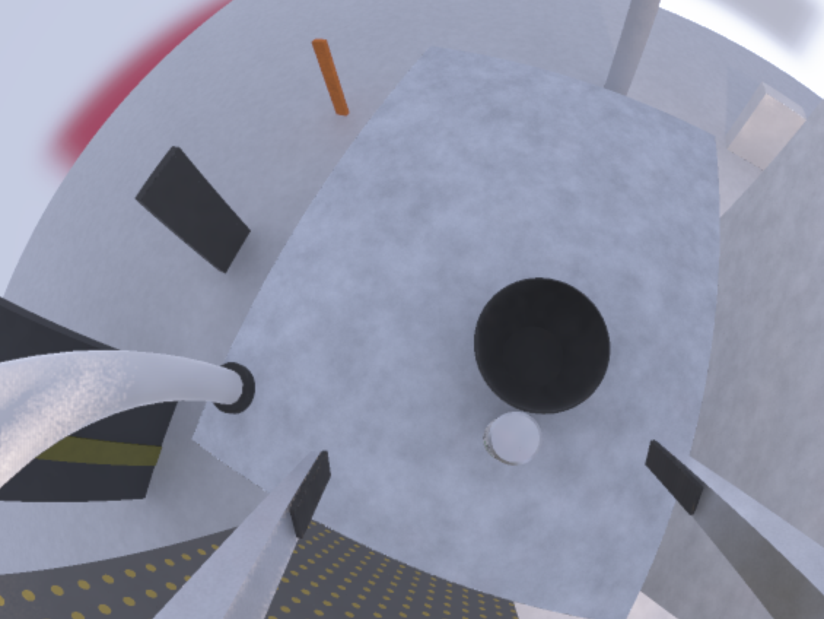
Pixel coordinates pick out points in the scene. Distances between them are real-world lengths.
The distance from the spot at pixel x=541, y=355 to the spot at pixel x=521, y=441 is 182 mm.
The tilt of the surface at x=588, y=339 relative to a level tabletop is 62 deg.
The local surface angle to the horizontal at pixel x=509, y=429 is 0 deg.
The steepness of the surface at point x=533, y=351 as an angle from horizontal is 0 deg.
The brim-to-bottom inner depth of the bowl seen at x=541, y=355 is 83 mm.
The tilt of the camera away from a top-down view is 21 deg.
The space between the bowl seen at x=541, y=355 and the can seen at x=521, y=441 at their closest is 6 mm.
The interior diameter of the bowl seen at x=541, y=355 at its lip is 186 mm.
